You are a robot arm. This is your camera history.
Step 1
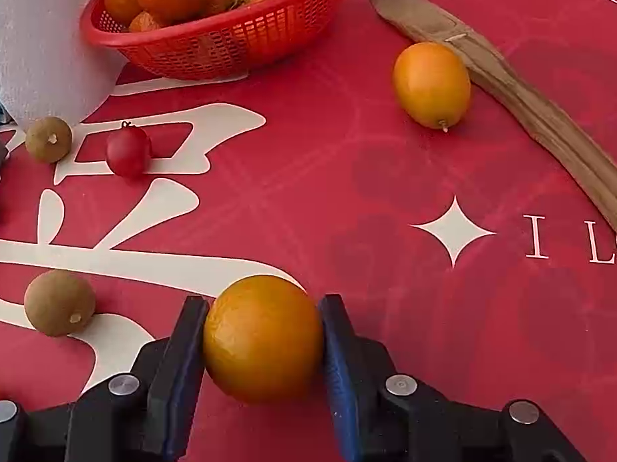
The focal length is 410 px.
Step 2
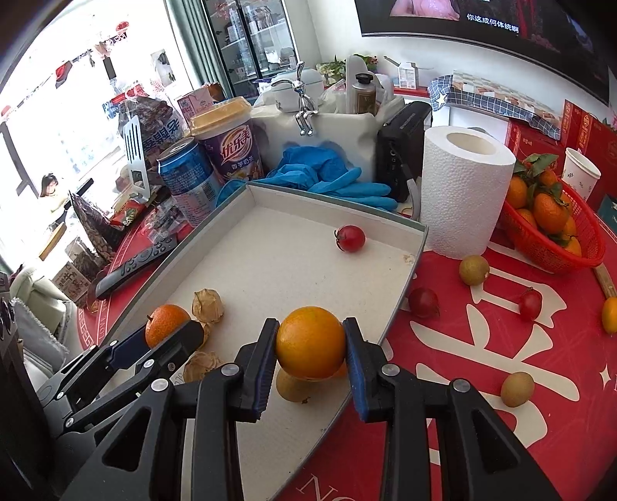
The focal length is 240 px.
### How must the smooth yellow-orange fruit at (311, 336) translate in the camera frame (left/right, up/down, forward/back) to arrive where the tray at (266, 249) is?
4.5 centimetres left, 4.4 centimetres up and 14.2 centimetres forward

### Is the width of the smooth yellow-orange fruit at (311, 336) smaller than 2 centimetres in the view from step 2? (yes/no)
No

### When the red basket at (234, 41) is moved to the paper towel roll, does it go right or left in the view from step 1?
Left

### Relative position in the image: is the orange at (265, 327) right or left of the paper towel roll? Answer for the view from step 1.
Right

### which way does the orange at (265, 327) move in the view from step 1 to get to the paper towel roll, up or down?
Up

